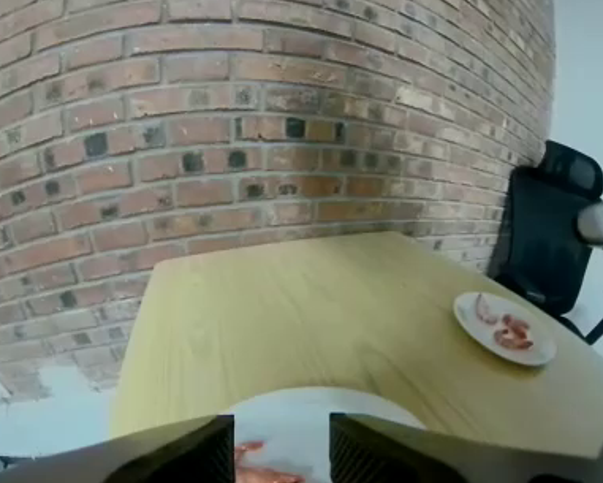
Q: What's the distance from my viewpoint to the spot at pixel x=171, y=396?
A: 7 inches
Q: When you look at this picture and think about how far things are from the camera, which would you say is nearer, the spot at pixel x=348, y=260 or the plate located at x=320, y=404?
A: The plate located at x=320, y=404
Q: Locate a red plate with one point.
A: Not visible
